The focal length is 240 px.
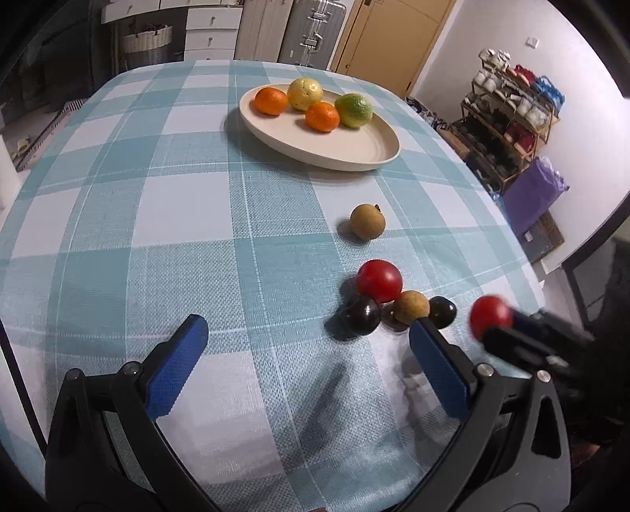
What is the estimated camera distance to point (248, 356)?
0.131 m

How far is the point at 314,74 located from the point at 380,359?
1.956 feet

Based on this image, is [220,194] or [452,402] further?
[220,194]

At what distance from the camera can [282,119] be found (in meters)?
0.286

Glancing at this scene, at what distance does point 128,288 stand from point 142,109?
28.3cm

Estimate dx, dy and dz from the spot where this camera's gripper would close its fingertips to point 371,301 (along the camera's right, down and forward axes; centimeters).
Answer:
(4.0, 0.0, 1.8)

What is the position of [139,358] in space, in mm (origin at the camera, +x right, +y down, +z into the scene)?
(-102, 67, 108)

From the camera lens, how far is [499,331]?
0.358ft

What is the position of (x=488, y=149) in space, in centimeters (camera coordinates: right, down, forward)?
(145.7, -79.2, 143.9)

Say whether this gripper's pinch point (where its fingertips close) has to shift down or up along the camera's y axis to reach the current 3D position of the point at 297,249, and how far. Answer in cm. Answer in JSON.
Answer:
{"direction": "up", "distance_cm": 3.4}

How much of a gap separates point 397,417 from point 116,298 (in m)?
0.207

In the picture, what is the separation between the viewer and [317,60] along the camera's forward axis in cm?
152.1

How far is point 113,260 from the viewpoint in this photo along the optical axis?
13.5cm

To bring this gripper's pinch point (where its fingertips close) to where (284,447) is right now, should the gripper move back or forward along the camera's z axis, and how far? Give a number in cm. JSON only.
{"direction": "back", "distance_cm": 2.6}

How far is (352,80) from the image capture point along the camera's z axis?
1.734 ft

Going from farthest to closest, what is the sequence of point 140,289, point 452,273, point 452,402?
point 452,273, point 140,289, point 452,402

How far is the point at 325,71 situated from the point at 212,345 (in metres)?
0.662

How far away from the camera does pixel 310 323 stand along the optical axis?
0.155 metres

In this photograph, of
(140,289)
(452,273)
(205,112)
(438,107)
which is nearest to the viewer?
(140,289)

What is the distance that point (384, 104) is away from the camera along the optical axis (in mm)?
474

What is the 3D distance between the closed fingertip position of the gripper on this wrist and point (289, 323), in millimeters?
27

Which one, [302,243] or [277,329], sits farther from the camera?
[302,243]

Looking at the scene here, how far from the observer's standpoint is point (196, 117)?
0.254 m

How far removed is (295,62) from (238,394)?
207.6 cm

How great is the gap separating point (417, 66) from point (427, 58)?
0.194m

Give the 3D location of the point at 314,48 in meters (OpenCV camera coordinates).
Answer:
(0.049, -1.546, 1.405)

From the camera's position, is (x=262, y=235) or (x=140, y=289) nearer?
(x=140, y=289)
